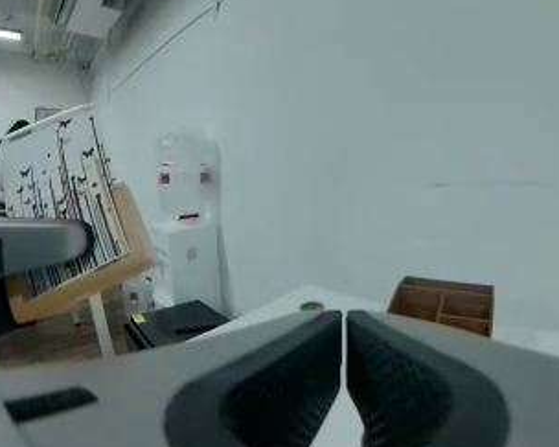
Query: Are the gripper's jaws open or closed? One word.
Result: Closed
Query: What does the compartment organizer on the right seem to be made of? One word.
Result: Wood
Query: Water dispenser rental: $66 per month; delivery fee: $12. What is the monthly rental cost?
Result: $66 per month
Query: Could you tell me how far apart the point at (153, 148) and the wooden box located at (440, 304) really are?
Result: 232.5cm.
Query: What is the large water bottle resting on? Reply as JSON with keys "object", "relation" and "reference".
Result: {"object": "large water bottle", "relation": "on", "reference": "white water dispenser"}
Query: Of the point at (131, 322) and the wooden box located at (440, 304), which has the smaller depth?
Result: The wooden box located at (440, 304).
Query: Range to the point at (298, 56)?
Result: 104.4cm.
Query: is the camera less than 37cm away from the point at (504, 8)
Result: No.
